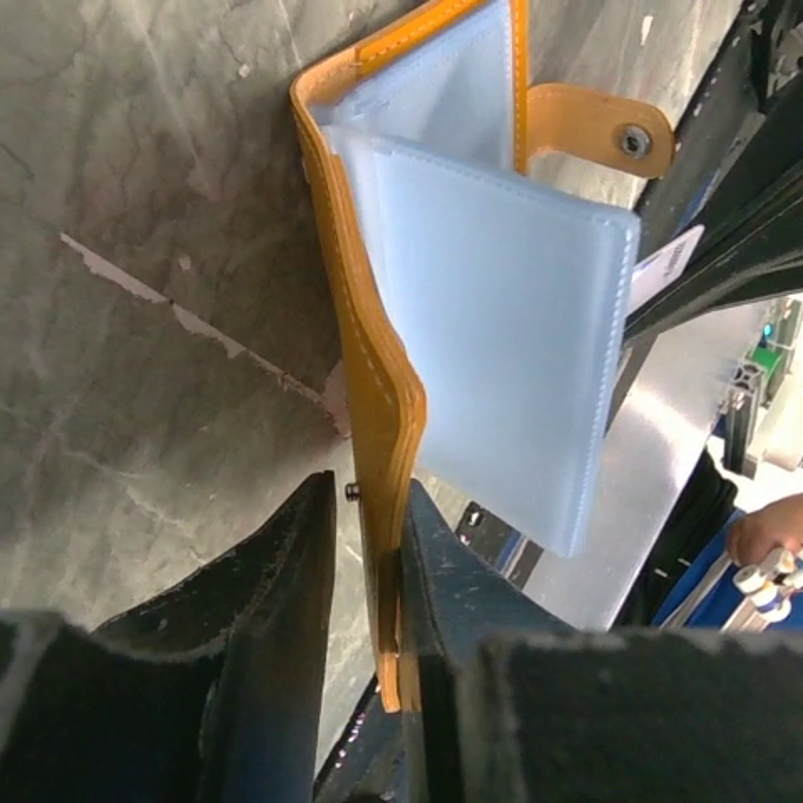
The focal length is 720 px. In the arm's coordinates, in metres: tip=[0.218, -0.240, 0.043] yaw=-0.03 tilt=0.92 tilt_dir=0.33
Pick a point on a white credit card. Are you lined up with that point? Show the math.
White credit card: pixel (659, 268)
Where the gripper would land if it went straight down: (243, 421)
Offset right in the image: about 0.086 m
Offset up in the image: about 0.027 m
Image right, in the arm's axes = (cos(yaw), sin(yaw)) = (cos(-0.03), sin(-0.03)) = (1.000, -0.030)
Image up, in the arm's axes = (-sin(yaw), cos(yaw)) = (0.030, 1.000)
Move = offset right * image right + offset up * image up = 0.086 * (1.000, -0.030) + 0.027 * (0.030, 1.000) = (0.087, 0.024) m
Goal = tip + move = (0.218, -0.240) + (0.087, 0.024) = (0.305, -0.216) m
Distance to move = sqrt(0.087^2 + 0.024^2) = 0.090 m
Lined up (within 0.02 m)? 0.090 >= 0.02, so no
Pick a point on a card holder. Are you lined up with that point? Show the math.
Card holder: pixel (477, 260)
Where the gripper would land if it went straight down: (243, 421)
Offset right in the image: about 0.025 m
Offset up in the image: about 0.045 m
Image right, in the arm's axes = (cos(yaw), sin(yaw)) = (cos(-0.03), sin(-0.03)) = (1.000, -0.030)
Image up, in the arm's axes = (-sin(yaw), cos(yaw)) = (0.030, 1.000)
Move = offset right * image right + offset up * image up = 0.025 * (1.000, -0.030) + 0.045 * (0.030, 1.000) = (0.026, 0.044) m
Goal = tip + move = (0.218, -0.240) + (0.026, 0.044) = (0.244, -0.196) m
Distance to move = sqrt(0.026^2 + 0.044^2) = 0.051 m
Lined up (within 0.02 m)? 0.051 >= 0.02, so no
